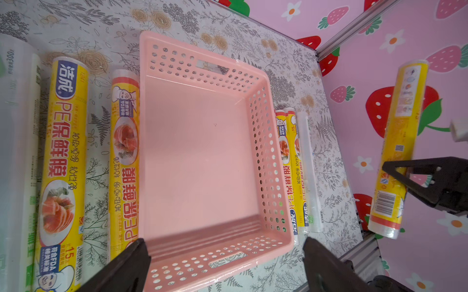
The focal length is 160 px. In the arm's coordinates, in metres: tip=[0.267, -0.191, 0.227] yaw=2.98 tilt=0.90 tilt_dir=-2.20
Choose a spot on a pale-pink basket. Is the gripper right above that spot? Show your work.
Pale-pink basket: at (215, 217)
Spot straight below the gripper: (165, 219)
Gap right in the image: about 0.089 m
Gap up in the image: about 0.000 m
Image right, in the arm's axes = (cos(yaw), sin(yaw)) = (cos(2.98), sin(2.98)) = (-0.987, 0.161)
Image up, in the arm's axes = (-sin(yaw), cos(yaw)) = (-0.161, -0.987)
Move = gap right * image right + gap up * image up = 0.089 * (-0.987, 0.161) + 0.000 * (-0.161, -0.987) = (-0.088, 0.014) m
Target = tip + move = (0.267, -0.191) + (-0.088, 0.014) = (0.179, -0.177) m
Length of the move = sqrt((-0.088)^2 + 0.014^2) = 0.089 m
Lined up (within 0.02 m)? 0.089 >= 0.02, so no
